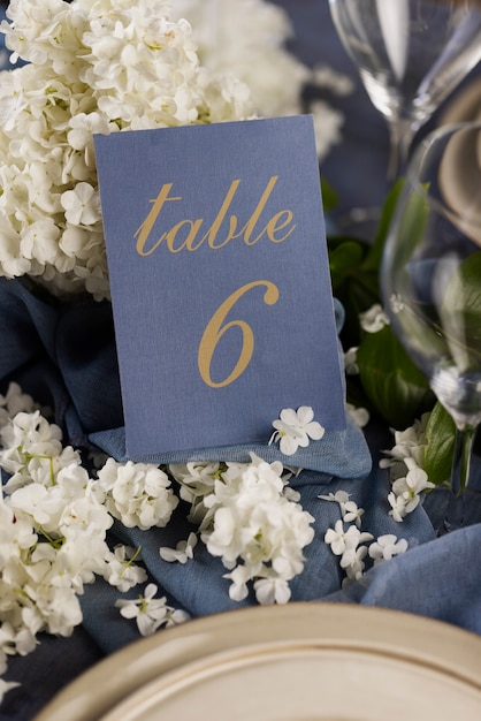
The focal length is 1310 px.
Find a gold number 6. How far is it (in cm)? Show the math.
Position in the image: (222, 328)
Edge pixels: (205, 382), (260, 280)
Size in the image = √((260 - 205)² + (382 - 280)²) = 116 px
Real size ≈ 5.5 cm
Depth = focal length × real size / size in the image = 1310 × 5.5 / 116 = 62.1 cm
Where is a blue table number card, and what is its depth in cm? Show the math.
Position in the image: (219, 282)
Edge pixels: (207, 126), (228, 444)
Size in the image = √((228 - 207)² + (444 - 126)²) = 319 px
Real size ≈ 15.0 cm
Depth = focal length × real size / size in the image = 1310 × 15.0 / 319 = 61.6 cm
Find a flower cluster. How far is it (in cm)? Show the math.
Position in the image: (246, 524)
Edge pixels: (200, 463), (289, 597)
Size in the image = √((289 - 200)² + (597 - 463)²) = 161 px
Real size ≈ 6.9 cm
Depth = focal length × real size / size in the image = 1310 × 6.9 / 161 = 56.1 cm
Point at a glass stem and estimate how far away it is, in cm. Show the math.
Position in the image: (459, 477)
Edge pixels: (452, 530), (466, 425)
Size in the image = √((466 - 452)² + (530 - 425)²) = 106 px
Real size ≈ 4.8 cm
Depth = focal length × real size / size in the image = 1310 × 4.8 / 106 = 59.3 cm
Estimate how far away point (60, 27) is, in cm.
61.1
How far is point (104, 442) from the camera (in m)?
0.63
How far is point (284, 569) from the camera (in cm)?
55.8
